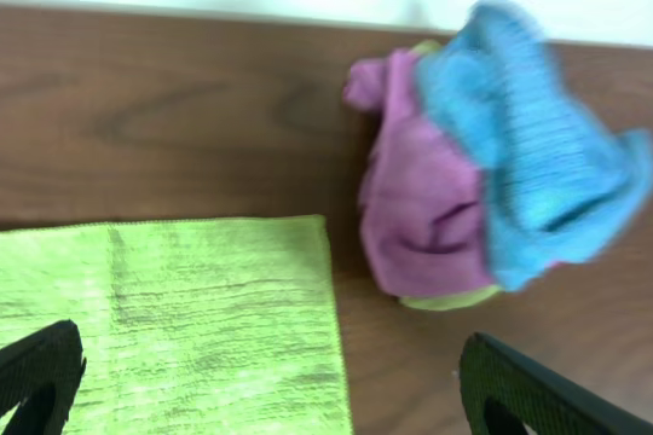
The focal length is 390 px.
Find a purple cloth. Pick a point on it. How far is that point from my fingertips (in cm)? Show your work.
Where the fingertips would meet: pixel (269, 360), depth ≈ 9.5 cm
Purple cloth: pixel (420, 195), depth ≈ 26.7 cm
Ahead = object depth - fingertip depth = 26.7 - 9.5 = 17.2 cm
Right of the fingertips ≈ 10.2 cm
Down from the fingertips ≈ -4.9 cm
Total distance = sqrt(ahead^2 + right^2 + down^2) = sqrt(17.2^2 + 10.2^2 + (-4.9)^2) = 20.6 cm
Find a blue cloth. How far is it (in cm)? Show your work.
Position in the image: (567, 174)
Opposite edges: (424, 58), (608, 242)
Size in the image = sqrt((608 - 424)^2 + (242 - 58)^2) = 260 px
Actual size ≈ 16.6 cm
Distance = focal length * actual size / size in the image = 390 * 16.6 / 260 = 24.9 cm
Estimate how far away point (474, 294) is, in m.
0.289
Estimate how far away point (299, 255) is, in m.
0.289
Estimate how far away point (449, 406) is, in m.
0.282
